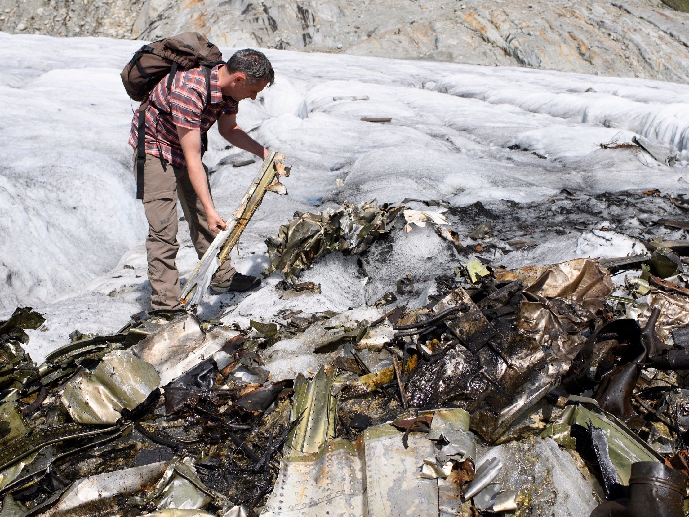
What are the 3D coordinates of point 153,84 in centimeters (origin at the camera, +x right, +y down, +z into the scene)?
(-137, -125, 347)

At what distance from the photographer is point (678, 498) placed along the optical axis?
68.9 inches

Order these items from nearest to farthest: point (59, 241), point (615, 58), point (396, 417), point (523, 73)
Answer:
point (396, 417) < point (59, 241) < point (523, 73) < point (615, 58)

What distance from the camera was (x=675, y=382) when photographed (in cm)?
257

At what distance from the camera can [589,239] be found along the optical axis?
4.03 metres

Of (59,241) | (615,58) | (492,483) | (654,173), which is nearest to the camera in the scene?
(492,483)

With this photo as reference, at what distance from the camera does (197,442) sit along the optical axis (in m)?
2.50

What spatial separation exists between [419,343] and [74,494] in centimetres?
183

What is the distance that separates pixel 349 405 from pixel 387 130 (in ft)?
19.8

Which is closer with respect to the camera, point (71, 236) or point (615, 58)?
point (71, 236)

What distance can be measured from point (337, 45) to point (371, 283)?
21.0 m

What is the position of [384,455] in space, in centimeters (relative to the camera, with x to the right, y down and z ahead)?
(17, 86, 211)

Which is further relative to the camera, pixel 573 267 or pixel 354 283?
pixel 354 283

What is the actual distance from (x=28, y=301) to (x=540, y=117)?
8220 mm

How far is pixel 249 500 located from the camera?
212 centimetres

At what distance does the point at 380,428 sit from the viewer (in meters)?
2.24

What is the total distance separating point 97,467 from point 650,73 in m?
27.5

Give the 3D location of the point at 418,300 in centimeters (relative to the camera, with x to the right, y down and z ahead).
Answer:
(58, 33, 379)

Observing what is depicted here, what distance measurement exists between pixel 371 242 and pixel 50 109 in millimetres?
4993

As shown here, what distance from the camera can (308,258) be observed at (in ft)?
14.5

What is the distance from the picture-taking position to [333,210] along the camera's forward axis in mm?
5391

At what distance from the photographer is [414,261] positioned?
14.4 ft

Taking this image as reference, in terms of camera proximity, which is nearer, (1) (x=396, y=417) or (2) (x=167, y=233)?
(1) (x=396, y=417)
